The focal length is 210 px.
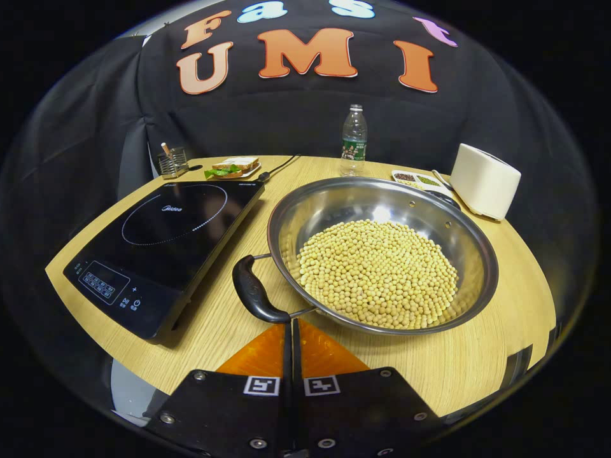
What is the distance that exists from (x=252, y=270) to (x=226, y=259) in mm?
45

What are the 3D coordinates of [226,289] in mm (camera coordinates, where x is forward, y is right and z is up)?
(215, -92, -80)

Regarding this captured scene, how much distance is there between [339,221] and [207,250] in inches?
7.42

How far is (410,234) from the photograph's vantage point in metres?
0.28

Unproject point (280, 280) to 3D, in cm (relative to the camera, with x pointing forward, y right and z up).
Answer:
(23.0, -2.9, -6.9)

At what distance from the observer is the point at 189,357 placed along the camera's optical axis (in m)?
0.13

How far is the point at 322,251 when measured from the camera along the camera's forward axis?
25.1 centimetres

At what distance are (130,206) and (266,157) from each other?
482 mm

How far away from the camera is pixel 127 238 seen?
0.693ft

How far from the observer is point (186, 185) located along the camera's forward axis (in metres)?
0.36

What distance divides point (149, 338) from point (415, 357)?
24.4 cm

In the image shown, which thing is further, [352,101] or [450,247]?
[352,101]

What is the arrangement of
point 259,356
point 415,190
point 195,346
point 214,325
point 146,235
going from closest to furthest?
point 259,356 → point 195,346 → point 214,325 → point 146,235 → point 415,190

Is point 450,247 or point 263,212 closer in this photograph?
point 450,247

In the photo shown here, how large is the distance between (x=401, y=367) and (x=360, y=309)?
0.09 metres

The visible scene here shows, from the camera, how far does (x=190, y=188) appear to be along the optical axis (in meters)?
0.34

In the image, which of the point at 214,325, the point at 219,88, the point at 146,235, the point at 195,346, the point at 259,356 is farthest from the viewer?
the point at 219,88

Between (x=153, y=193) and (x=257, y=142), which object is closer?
(x=153, y=193)

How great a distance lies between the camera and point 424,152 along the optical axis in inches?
24.78

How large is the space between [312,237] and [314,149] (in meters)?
0.56

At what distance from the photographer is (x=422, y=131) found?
577 millimetres

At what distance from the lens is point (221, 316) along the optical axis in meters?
0.18

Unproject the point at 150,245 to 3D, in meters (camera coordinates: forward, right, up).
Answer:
(0.204, -0.197, -0.023)
